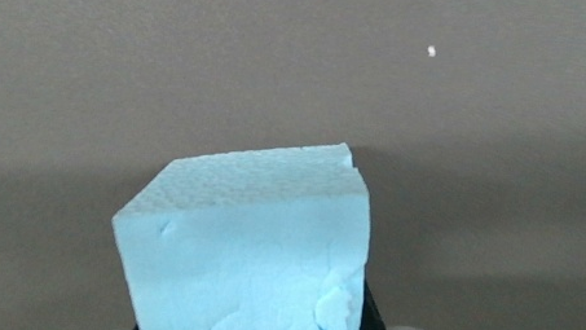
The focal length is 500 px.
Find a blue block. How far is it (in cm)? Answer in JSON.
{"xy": [242, 246], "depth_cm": 11.4}
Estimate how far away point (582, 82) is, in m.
0.17
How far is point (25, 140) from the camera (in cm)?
18.3
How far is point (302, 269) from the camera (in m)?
0.12
